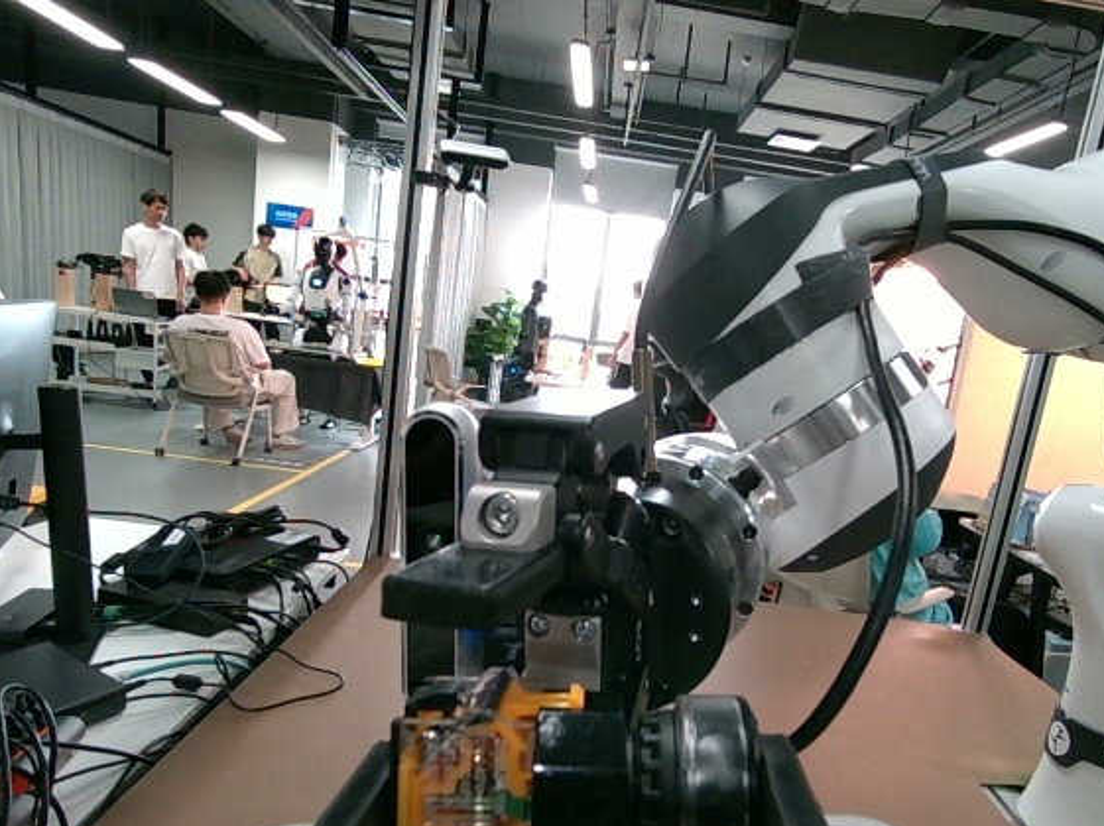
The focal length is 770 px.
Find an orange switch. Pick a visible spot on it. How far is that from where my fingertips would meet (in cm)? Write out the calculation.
Where the fingertips would meet: pixel (584, 769), depth: about 16.4 cm
Orange switch: pixel (469, 787), depth: about 13.0 cm
Forward = object depth - fingertip depth = 13.0 - 16.4 = -3.4 cm
Right of the fingertips: about -1.7 cm
Down from the fingertips: about -1.0 cm
Straight-line distance = sqrt(forward^2 + right^2 + down^2) = sqrt((-3.4)^2 + (-1.7)^2 + (-1.0)^2) = 3.9 cm
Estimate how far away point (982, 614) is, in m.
1.675
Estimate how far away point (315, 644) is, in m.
1.118
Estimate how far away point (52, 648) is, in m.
0.979
